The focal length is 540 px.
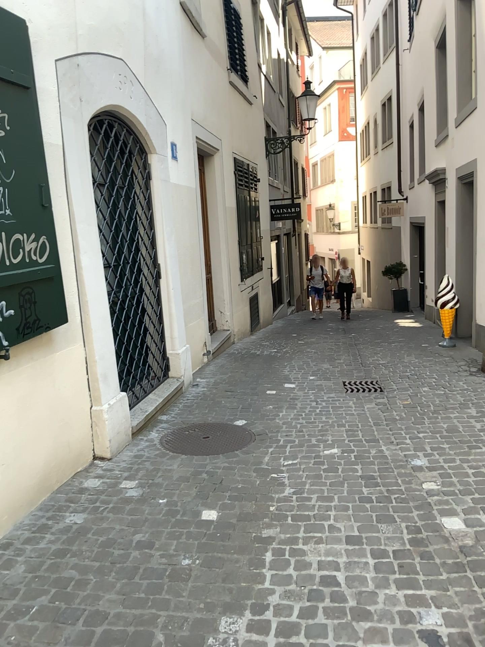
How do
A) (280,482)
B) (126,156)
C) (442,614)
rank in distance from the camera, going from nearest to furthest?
(442,614), (280,482), (126,156)

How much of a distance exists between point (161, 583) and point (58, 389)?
1414 mm

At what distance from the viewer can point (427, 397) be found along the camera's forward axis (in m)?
4.63

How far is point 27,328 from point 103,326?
89cm

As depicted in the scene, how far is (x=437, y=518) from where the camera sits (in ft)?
8.84

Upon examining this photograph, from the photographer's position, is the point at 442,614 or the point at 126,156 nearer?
the point at 442,614

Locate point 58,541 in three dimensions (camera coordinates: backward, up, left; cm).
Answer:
(-264, -107, 91)

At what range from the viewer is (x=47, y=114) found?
10.3 ft

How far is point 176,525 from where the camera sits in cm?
276

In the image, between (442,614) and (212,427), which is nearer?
(442,614)

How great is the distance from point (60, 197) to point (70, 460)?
1.62 metres

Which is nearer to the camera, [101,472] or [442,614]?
[442,614]

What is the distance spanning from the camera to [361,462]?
3438mm

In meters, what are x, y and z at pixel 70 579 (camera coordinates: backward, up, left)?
(-2.35, -1.12, 0.75)

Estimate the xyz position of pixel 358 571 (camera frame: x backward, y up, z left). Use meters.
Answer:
(-2.31, -1.07, -0.49)

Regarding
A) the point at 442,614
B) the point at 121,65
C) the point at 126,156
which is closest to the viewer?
the point at 442,614

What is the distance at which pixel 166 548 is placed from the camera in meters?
2.56

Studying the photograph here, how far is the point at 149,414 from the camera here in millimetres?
4547

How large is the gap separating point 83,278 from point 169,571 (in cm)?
195

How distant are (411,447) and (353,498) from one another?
32.9 inches

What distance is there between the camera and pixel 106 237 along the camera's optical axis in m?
4.04

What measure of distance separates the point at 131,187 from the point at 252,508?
9.69 feet

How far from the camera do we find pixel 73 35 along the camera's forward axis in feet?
11.2
